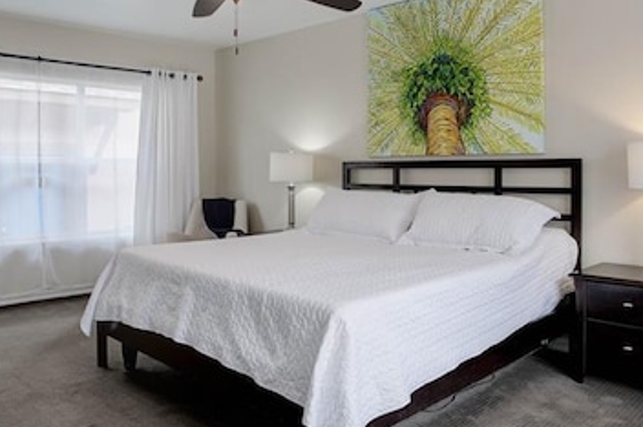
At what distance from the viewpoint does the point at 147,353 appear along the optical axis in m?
3.12

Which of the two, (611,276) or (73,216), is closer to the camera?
(611,276)

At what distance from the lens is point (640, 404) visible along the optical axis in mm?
2838

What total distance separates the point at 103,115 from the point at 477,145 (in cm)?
352

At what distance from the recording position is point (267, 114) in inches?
224

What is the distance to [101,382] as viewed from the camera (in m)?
3.30

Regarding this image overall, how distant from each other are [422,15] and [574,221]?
192cm

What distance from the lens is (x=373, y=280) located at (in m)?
2.53

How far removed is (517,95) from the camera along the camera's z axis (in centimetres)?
377

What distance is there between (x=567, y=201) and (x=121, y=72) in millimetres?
4173

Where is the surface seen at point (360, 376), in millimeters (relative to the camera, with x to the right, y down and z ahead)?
(146, 580, 2075)

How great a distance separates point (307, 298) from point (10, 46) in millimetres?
4094

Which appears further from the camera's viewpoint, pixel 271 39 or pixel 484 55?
pixel 271 39

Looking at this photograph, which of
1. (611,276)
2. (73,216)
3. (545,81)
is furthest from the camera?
(73,216)

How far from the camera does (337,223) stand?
414 centimetres

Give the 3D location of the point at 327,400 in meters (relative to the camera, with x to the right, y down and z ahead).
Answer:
(0.03, 0.66, 2.06)

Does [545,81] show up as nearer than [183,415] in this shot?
No

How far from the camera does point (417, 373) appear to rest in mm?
2315

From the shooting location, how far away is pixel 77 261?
17.8 feet

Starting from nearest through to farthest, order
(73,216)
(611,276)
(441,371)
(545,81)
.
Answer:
(441,371), (611,276), (545,81), (73,216)

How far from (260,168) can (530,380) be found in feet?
11.5

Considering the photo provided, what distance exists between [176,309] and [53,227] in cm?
295

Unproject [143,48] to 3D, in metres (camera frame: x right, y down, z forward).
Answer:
(-1.78, -1.67, 5.68)
